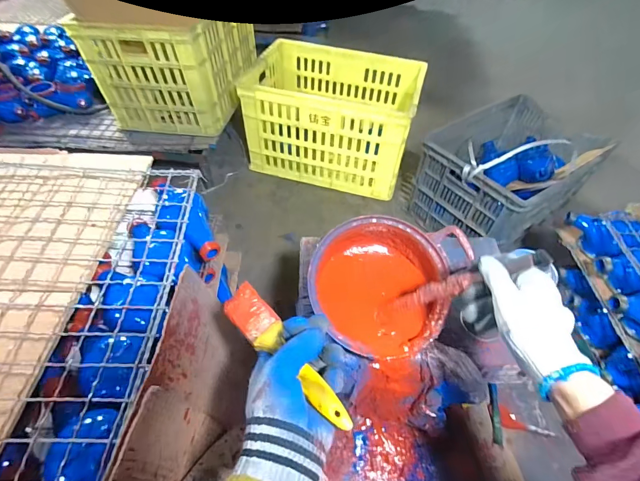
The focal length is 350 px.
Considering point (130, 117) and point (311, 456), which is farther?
point (130, 117)

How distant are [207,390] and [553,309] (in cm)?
39.0

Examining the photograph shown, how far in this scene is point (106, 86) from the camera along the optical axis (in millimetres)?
994

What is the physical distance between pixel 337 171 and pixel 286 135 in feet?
0.65

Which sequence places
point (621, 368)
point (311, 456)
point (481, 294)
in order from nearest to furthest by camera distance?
point (311, 456), point (481, 294), point (621, 368)

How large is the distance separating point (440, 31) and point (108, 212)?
8.053 ft

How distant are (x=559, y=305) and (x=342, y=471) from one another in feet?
1.66

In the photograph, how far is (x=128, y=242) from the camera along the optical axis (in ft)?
1.69

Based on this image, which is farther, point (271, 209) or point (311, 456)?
point (271, 209)

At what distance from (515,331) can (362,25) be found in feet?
8.78

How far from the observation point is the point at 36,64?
49.84 inches

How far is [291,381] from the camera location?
279 millimetres

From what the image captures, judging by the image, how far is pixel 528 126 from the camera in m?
1.12

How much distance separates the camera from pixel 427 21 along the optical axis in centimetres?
229.0

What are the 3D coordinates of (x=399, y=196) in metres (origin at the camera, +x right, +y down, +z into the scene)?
(0.262, -0.146, 1.147)

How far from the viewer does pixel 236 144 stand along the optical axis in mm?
1326

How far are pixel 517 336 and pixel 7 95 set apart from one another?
1.53m

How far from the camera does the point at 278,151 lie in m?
1.13

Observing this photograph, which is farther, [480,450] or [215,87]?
[215,87]

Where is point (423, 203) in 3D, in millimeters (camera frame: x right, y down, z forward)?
(305, -110, 1020)

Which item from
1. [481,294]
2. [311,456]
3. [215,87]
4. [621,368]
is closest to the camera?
[311,456]

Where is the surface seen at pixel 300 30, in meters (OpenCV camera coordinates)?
(-0.087, -0.950, 1.566)

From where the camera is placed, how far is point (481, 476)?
0.64 m
